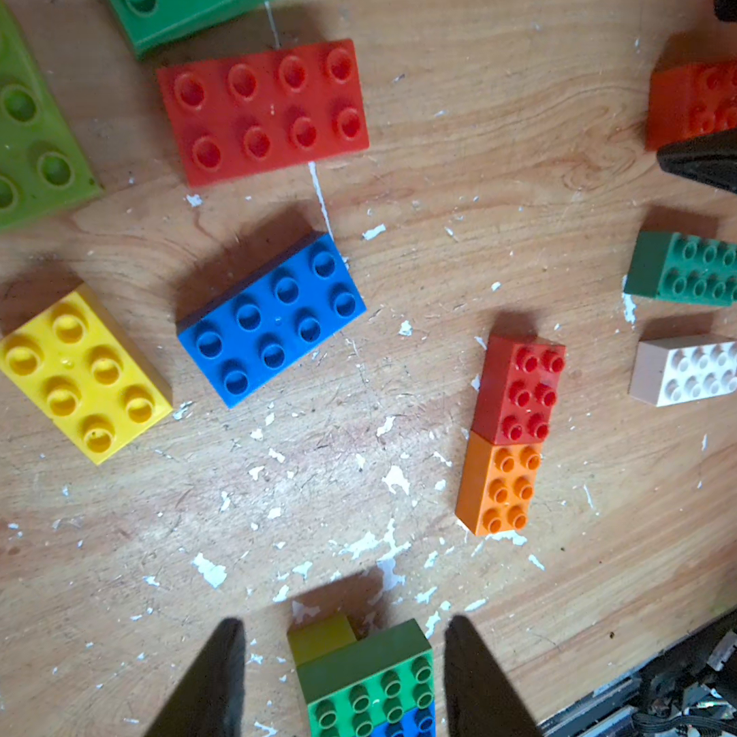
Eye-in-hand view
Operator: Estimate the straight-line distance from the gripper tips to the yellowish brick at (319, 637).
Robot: about 15.4cm
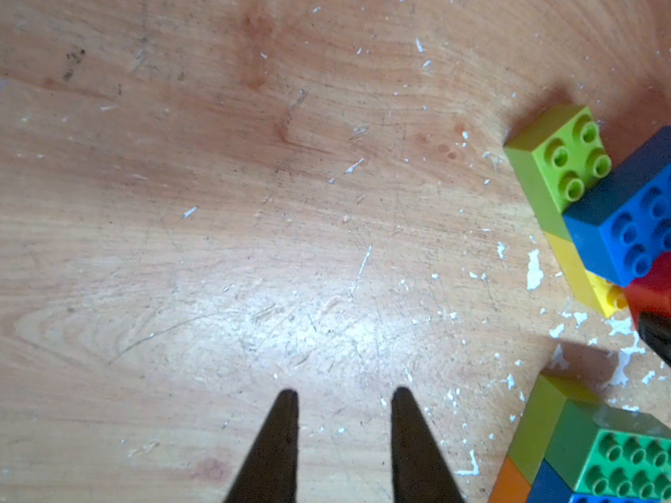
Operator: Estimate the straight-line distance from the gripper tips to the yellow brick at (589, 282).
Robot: about 14.6cm
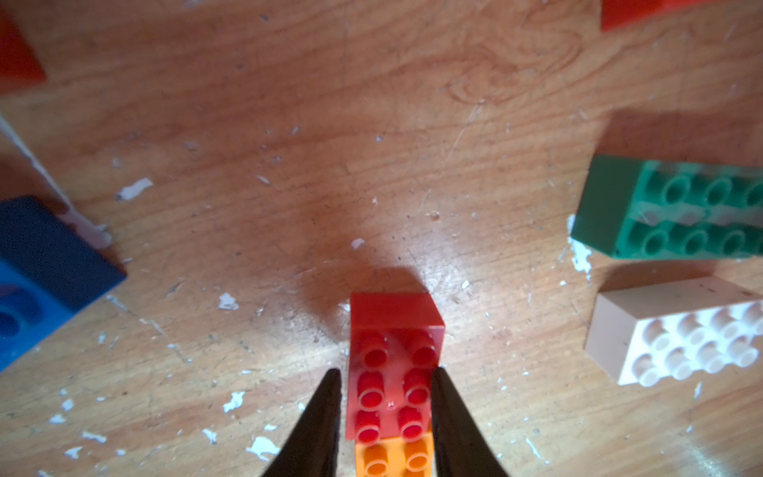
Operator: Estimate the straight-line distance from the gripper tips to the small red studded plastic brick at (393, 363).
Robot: about 1.1cm
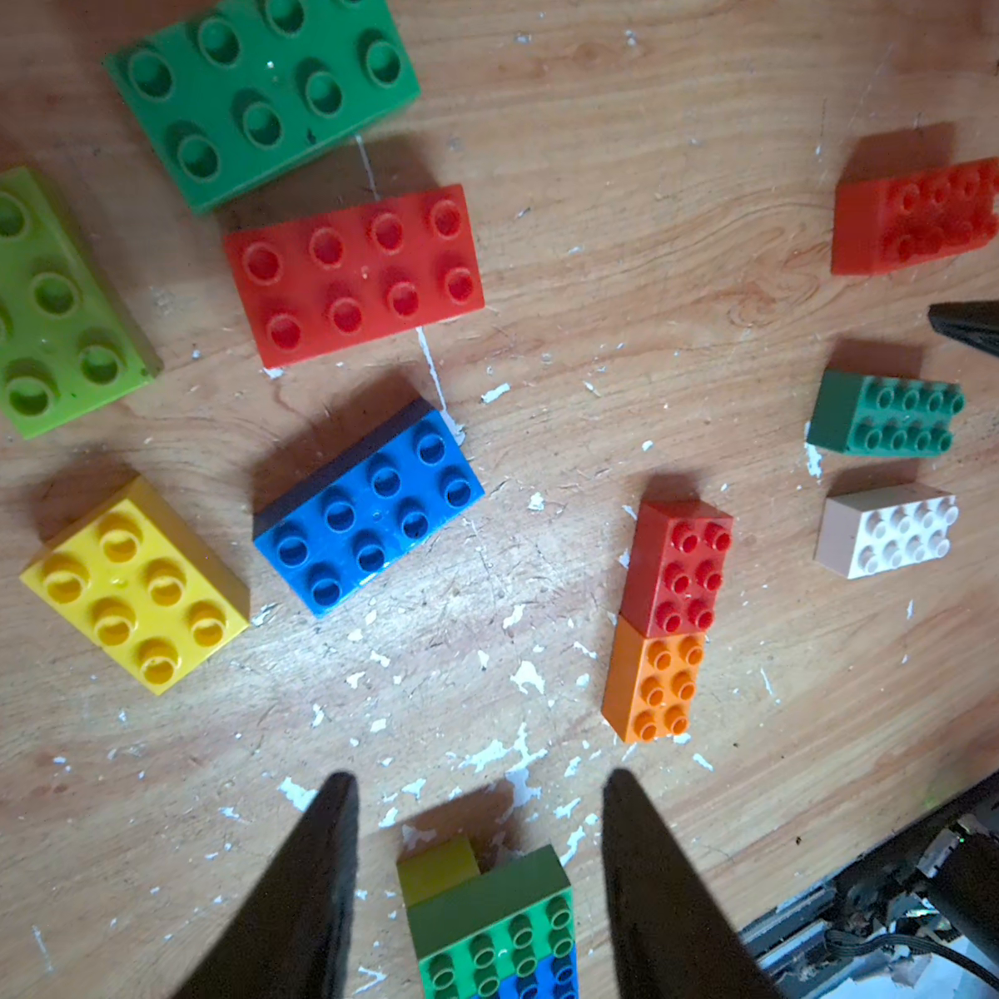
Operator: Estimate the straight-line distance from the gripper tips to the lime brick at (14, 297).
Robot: about 14.0cm
